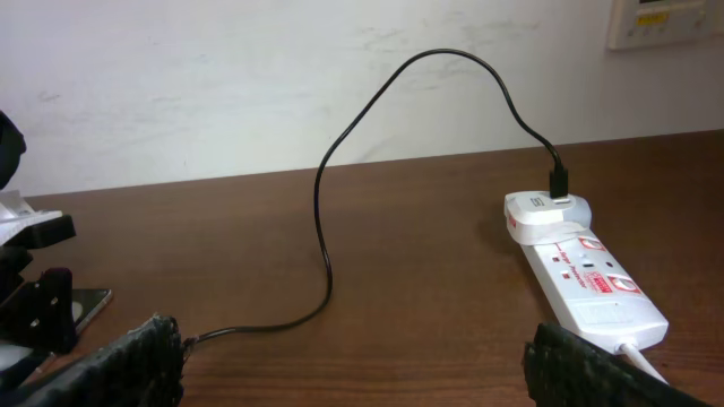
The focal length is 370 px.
Q: how far the phone at 26,362 from gripper fingers
Measure in metres. Leave out the unit.
A: 0.391
